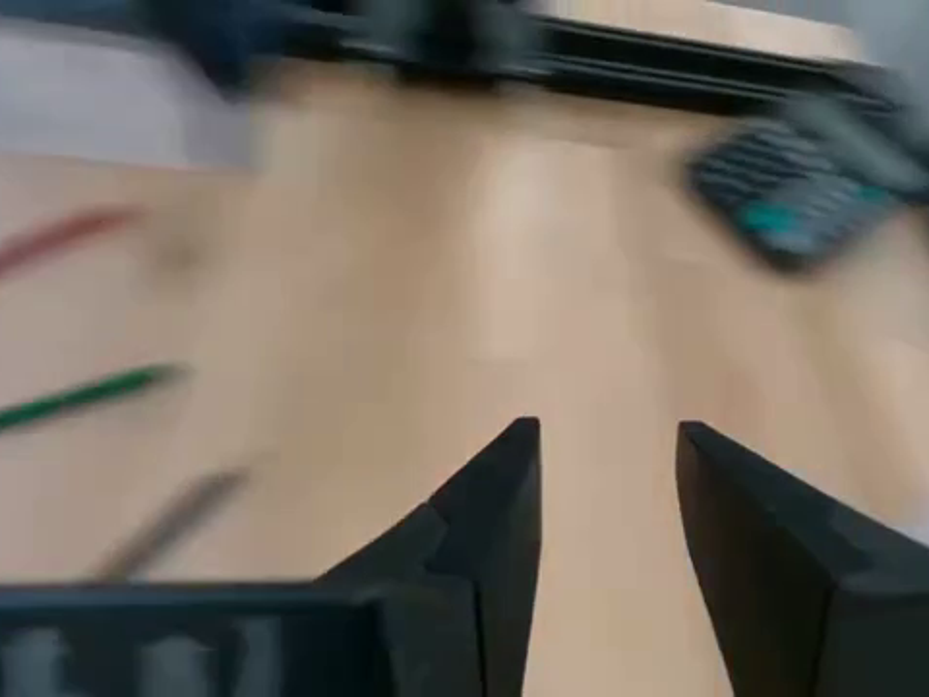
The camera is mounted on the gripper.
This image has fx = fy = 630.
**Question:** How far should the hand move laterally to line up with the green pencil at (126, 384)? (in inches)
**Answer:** 8.1 in left.

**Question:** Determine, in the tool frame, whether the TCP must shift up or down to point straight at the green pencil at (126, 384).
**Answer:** Down.

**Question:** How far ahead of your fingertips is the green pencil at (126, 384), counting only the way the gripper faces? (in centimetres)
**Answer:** 15.9 cm.

